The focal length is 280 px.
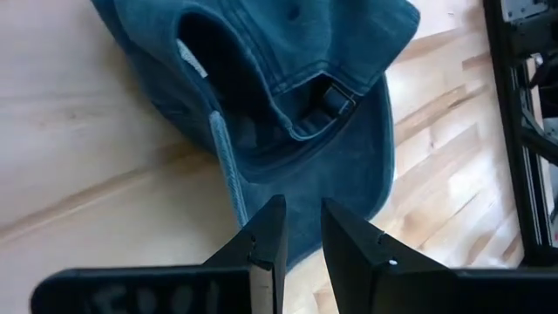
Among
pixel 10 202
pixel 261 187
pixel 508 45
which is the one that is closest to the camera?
pixel 10 202

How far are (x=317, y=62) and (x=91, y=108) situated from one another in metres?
0.131

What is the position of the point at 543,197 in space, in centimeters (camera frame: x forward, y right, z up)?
(48.5, 45.5, -6.6)

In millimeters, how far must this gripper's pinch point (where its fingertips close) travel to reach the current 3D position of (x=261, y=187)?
86

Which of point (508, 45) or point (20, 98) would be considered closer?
point (20, 98)

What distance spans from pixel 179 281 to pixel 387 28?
18.8cm

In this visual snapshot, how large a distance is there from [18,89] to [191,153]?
0.090 metres

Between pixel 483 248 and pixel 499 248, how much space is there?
0.182 feet

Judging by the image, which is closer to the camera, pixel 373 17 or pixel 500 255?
pixel 373 17

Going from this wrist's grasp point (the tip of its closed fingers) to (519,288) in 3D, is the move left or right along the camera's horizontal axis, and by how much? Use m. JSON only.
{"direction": "right", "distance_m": 0.021}

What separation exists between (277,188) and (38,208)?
0.446 ft

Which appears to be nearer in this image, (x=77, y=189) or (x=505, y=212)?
(x=77, y=189)

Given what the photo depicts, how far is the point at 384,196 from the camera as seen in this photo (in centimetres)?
22.2

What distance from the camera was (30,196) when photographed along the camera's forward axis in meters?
0.141

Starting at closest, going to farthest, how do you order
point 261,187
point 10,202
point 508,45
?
point 10,202
point 261,187
point 508,45

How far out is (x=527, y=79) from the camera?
0.436 metres

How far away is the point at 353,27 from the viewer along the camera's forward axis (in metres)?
0.173

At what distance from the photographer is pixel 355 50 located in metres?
0.179

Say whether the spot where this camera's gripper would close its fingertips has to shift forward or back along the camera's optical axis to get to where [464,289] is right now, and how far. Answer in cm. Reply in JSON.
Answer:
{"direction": "back", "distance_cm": 7.3}

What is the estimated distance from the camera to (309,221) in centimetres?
22.1

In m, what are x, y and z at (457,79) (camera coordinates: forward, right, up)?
(0.366, 0.230, 0.105)

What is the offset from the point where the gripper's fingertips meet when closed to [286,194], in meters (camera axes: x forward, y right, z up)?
(0.100, -0.006, -0.006)

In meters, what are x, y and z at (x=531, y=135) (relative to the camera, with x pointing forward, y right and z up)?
(0.428, 0.383, 0.037)

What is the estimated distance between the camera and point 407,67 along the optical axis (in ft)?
1.007

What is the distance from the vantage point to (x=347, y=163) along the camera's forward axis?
0.724ft

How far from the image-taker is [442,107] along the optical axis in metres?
0.346

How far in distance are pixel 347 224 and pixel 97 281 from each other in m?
0.062
